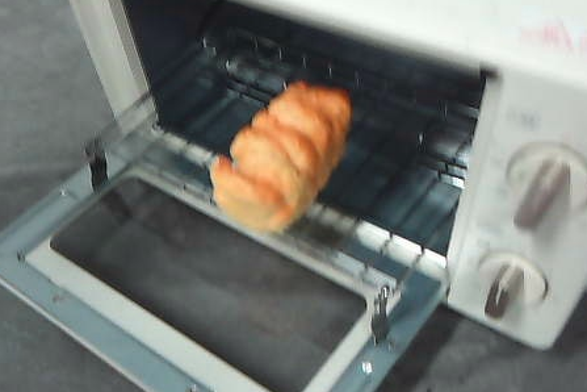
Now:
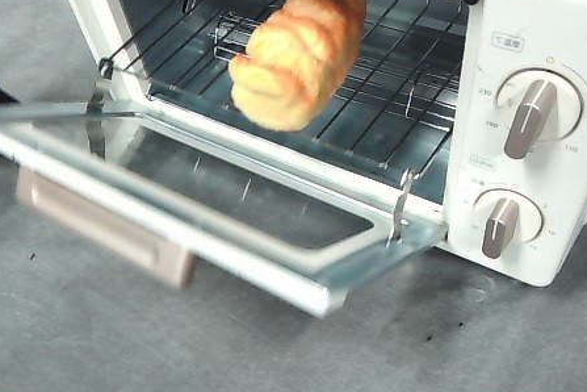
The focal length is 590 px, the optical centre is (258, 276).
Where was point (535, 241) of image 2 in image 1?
[538, 306]
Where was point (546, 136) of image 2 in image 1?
[556, 210]
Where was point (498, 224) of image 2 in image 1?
[502, 290]
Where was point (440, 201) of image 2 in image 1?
[444, 256]
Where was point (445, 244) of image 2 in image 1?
[447, 298]
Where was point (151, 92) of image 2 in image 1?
[157, 124]
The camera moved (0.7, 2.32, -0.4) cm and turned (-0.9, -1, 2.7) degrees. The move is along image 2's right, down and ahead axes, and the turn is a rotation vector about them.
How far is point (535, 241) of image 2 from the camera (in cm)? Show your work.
In image 1: (538, 306)
Lens distortion: small
Without the rotation = (538, 306) rotated by (0.9, 1, -2.7) degrees = (551, 283)
Parallax in y = 283 - 241 = 42 px
Pixels from centre = 283 - 276 = 7 px
Depth = (focal length · move down - pixels from centre · move ahead) / parallax = (590 · 2.32 - 7 · (-0.4)) / 42 = (1368.8 - (-2.8)) / 42 = 1371.6 / 42 = 32.7 cm
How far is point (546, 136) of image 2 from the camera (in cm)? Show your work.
In image 1: (556, 210)
Lens distortion: small
Without the rotation = (556, 210) rotated by (0.9, 1, -2.7) degrees = (566, 186)
Parallax in y = 186 - 136 = 50 px
Pixels from centre = 186 - 276 = -90 px
Depth = (focal length · move down - pixels from centre · move ahead) / parallax = (590 · 2.32 - (-90) · (-0.4)) / 50 = (1368.8 - 36) / 50 = 1332.8 / 50 = 26.7 cm
